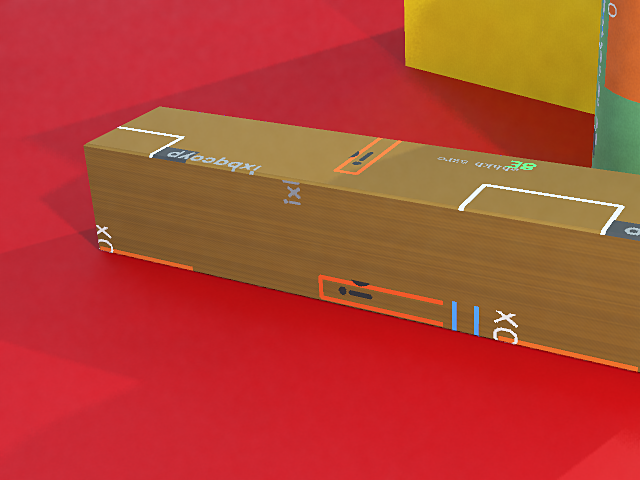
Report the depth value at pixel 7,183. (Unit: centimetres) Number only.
42.9
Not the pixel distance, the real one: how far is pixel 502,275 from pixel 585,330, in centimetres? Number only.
2.6
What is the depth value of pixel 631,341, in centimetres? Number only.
28.0
